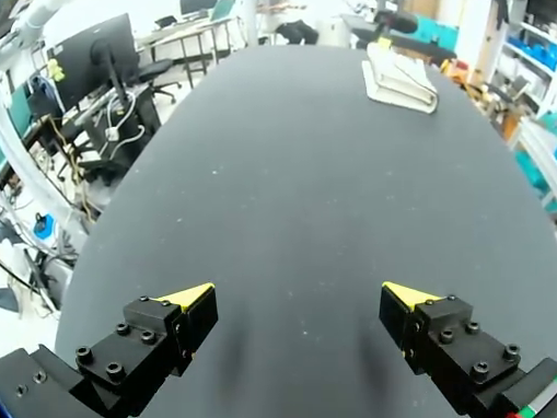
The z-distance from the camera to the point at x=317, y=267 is 0.19 metres.
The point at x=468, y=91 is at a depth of 2.02 metres.
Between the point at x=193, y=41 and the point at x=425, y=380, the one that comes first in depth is the point at x=425, y=380.
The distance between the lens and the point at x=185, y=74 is 2.55 metres.
